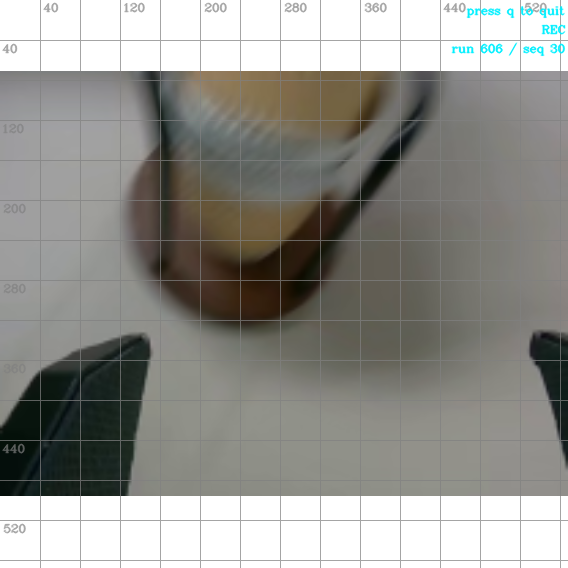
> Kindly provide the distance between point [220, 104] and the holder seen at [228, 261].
around 111 mm
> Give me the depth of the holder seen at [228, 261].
around 261 mm
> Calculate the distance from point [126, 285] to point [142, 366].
around 165 mm
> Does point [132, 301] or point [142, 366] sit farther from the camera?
point [132, 301]
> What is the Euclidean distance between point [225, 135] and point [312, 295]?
around 119 mm
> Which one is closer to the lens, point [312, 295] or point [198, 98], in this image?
point [198, 98]
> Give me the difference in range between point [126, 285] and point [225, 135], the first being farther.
around 93 mm
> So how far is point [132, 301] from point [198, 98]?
around 122 mm
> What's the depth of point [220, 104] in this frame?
around 158 mm
